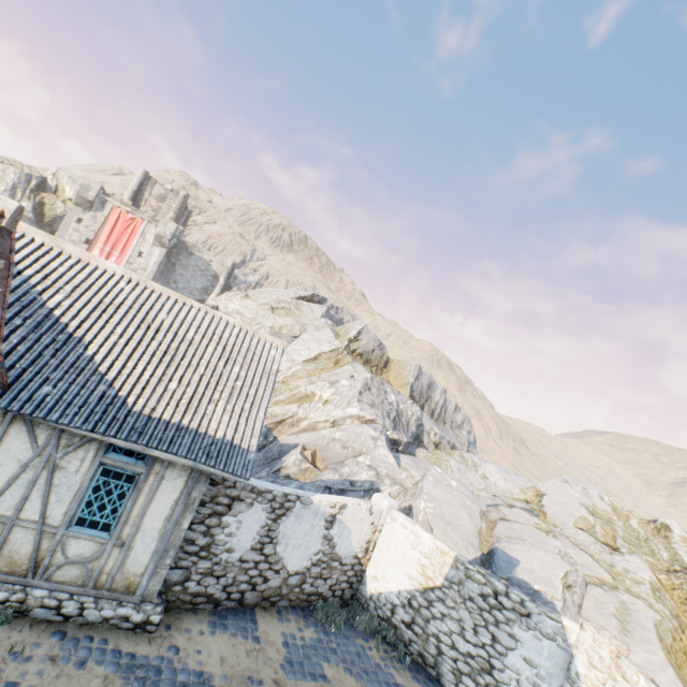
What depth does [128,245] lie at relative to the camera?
116 ft

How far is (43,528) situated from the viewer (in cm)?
630

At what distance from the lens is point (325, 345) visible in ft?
104

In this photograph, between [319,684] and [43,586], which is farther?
[319,684]

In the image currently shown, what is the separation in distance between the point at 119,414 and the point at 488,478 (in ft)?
64.4

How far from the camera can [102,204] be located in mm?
34500

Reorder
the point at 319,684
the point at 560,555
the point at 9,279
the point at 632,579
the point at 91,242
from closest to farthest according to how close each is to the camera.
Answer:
the point at 9,279
the point at 319,684
the point at 560,555
the point at 632,579
the point at 91,242

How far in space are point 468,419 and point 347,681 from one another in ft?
112

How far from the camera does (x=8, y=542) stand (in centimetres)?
615

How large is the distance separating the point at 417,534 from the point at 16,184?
150 feet

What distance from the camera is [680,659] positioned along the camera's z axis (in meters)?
9.23

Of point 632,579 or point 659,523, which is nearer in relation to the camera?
point 632,579

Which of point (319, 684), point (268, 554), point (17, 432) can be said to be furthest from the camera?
point (268, 554)

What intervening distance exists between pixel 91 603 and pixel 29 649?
96 cm

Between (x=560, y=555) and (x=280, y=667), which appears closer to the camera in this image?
(x=280, y=667)

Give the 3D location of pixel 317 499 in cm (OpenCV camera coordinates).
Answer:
(-72, 427, 938)

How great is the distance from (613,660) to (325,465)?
11.8m

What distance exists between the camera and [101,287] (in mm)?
7875

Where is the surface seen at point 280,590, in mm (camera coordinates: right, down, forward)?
(-1664, 6556, 9102)

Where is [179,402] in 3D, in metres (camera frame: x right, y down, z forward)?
(-3.50, 1.25, 7.35)

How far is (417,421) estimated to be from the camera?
26.5m

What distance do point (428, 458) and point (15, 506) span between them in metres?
22.9

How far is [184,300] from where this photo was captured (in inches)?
348
